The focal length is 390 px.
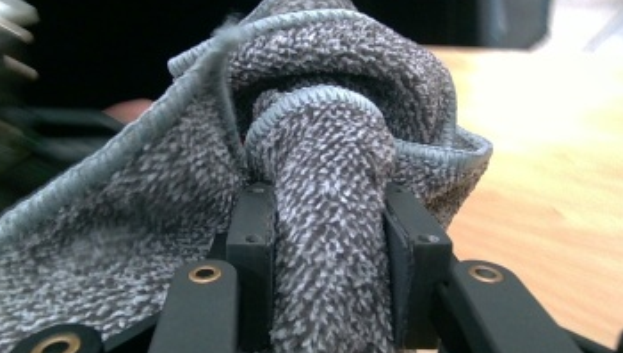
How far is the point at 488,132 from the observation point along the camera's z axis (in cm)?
36.2

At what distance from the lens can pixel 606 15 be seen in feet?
6.08

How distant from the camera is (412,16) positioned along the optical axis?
4.522 feet

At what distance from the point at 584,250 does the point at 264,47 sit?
0.24 meters

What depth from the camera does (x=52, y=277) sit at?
0.09m

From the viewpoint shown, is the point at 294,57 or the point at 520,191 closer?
the point at 294,57

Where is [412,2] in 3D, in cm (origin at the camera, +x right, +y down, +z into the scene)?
(34.0, -58.9, 134.8)

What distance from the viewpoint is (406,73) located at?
0.11 metres

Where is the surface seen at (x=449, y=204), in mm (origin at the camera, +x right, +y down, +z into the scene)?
(46, 9, 132)

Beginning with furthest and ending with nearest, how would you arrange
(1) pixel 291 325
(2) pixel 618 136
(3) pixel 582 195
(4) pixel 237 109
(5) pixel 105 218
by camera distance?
(2) pixel 618 136 → (3) pixel 582 195 → (4) pixel 237 109 → (5) pixel 105 218 → (1) pixel 291 325

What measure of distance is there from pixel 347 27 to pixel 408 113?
0.03m

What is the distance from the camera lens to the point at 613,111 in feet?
1.12

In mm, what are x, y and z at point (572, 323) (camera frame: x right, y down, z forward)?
(137, 77, 207)

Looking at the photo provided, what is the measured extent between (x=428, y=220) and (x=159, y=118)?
0.225 ft

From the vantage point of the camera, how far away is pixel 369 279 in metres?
0.08

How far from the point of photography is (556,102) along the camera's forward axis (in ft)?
1.23

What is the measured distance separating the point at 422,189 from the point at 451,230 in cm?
17.9

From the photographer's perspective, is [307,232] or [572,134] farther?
[572,134]

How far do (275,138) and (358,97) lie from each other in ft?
0.08

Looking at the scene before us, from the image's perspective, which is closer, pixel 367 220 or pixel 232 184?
pixel 367 220

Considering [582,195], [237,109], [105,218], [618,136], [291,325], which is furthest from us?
[618,136]

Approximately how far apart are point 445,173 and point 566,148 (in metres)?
0.26

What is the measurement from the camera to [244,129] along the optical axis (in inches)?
4.74
